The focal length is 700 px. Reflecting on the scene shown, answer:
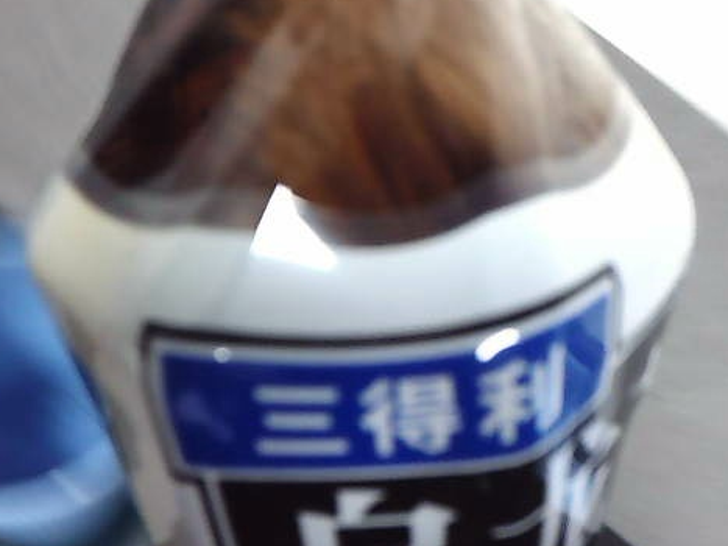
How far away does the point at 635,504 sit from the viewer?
1.297ft

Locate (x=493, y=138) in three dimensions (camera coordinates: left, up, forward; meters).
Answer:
(-0.040, 0.041, 0.216)

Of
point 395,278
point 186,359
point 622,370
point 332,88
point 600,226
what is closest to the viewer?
point 186,359

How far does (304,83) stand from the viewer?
142 mm

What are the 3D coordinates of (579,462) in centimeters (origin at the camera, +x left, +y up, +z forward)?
(-6.7, -5.9, 21.3)

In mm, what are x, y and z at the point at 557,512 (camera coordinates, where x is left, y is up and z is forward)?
(-27, -34, 96)

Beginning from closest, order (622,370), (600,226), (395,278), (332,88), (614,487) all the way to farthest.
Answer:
(395,278) → (332,88) → (600,226) → (622,370) → (614,487)

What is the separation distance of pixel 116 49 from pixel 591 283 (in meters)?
0.319

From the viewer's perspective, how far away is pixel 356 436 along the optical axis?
5.9 centimetres

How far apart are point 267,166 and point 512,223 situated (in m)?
0.095

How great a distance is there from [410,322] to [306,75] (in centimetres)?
6.4

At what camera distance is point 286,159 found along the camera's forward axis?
0.129 metres

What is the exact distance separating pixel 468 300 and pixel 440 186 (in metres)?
0.029

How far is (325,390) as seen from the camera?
0.266ft

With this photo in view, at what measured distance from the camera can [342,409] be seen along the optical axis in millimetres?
78

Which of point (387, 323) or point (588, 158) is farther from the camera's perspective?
point (588, 158)

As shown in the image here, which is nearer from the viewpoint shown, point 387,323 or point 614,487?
point 387,323

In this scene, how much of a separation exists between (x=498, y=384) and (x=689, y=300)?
37.1cm

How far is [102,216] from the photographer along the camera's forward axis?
112mm

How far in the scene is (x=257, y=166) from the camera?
12.8 cm

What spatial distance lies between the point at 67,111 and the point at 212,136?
288 mm

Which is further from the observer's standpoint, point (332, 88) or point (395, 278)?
point (332, 88)

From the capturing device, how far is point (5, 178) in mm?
357
